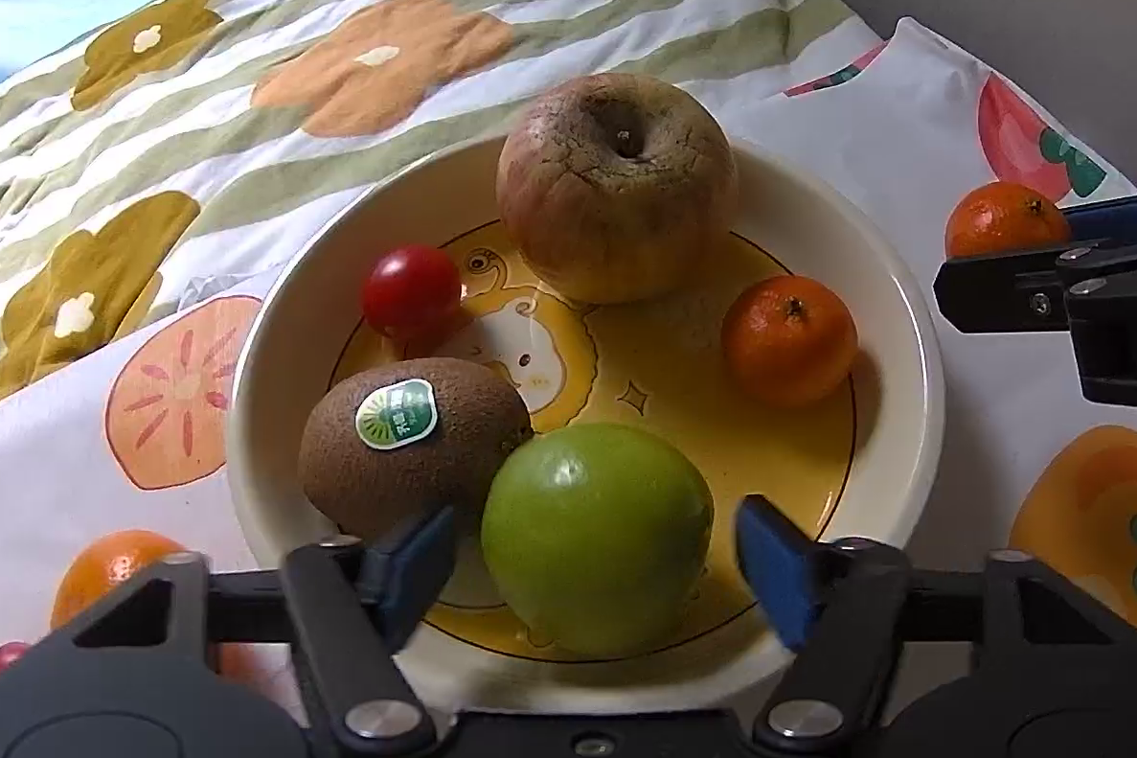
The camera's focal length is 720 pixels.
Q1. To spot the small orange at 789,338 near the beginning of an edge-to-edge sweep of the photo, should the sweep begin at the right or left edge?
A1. right

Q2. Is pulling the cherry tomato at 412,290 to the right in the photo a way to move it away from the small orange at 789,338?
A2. no

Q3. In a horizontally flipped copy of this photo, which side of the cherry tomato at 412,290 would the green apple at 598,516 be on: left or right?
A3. left

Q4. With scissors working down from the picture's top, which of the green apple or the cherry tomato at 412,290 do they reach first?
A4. the cherry tomato

